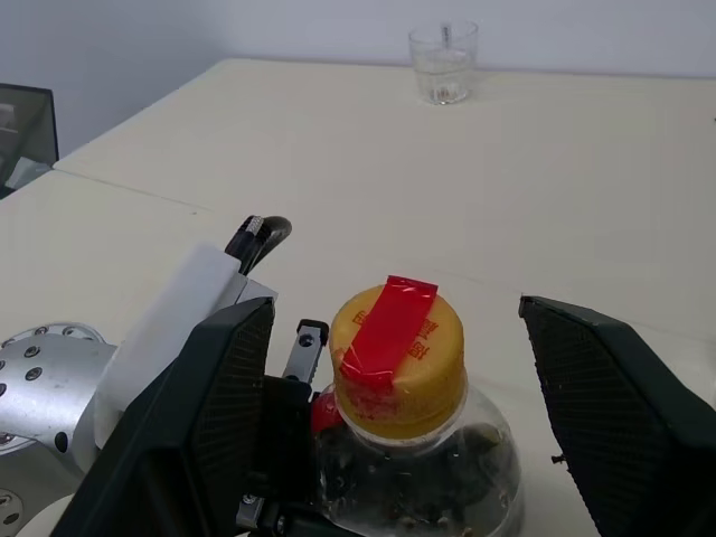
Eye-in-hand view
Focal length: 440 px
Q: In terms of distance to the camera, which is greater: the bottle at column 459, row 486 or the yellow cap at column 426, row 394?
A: Farther: the bottle
